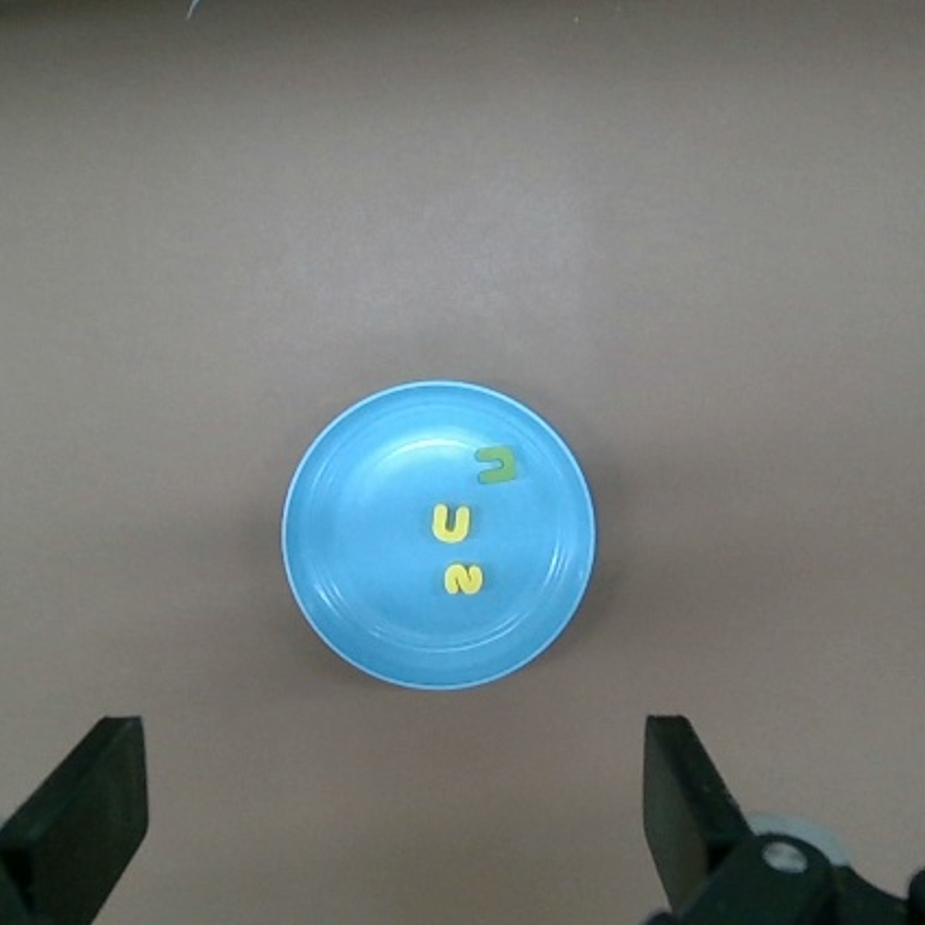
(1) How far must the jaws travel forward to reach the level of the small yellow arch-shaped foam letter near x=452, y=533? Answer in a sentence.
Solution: The small yellow arch-shaped foam letter near x=452, y=533 lies ahead of the gripper tips, along the gripper axis, by 38.3 cm.
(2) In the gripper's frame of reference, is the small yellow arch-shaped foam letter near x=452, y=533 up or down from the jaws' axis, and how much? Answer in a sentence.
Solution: The up/down offset of the small yellow arch-shaped foam letter near x=452, y=533 from the tool axis, in the end effector's frame, is 4.9 cm down.
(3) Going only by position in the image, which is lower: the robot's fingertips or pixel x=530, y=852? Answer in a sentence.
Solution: In the image, pixel x=530, y=852 appears lower than the robot's fingertips.
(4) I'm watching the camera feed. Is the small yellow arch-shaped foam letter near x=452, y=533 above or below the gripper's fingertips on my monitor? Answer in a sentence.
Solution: The small yellow arch-shaped foam letter near x=452, y=533 appears above the gripper's fingertips in the picture.
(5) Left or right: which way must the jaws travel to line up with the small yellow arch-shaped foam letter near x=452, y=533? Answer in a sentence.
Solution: Relative to my fingers, the small yellow arch-shaped foam letter near x=452, y=533 is on my right.
